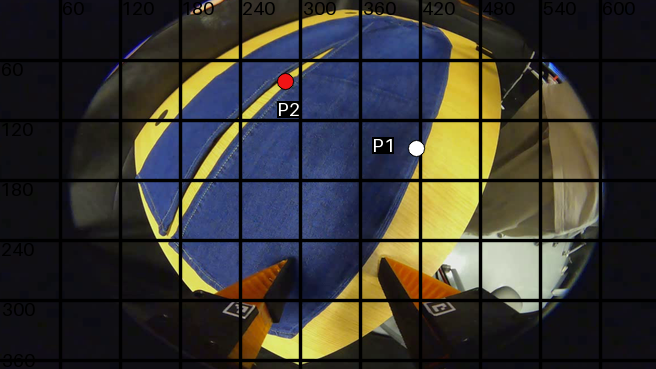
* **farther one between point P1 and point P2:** point P2
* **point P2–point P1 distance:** 22 cm
